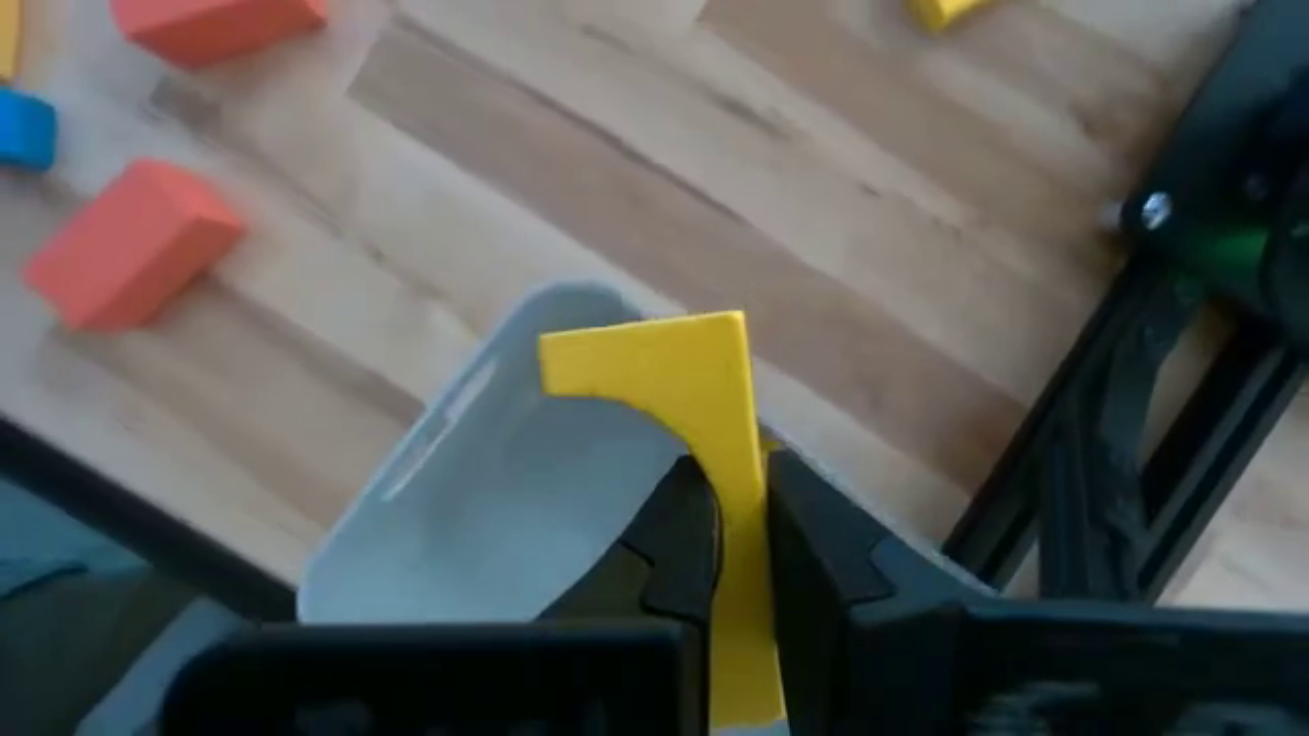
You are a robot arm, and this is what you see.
What would a ruler say the red-orange cube seen at x=156, y=227 is, lengthwise in metres? Return JSON.
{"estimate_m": 0.069}
In this picture, how far from the camera is the yellow block seen at x=665, y=366 in metres? Return JSON.
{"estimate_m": 0.091}
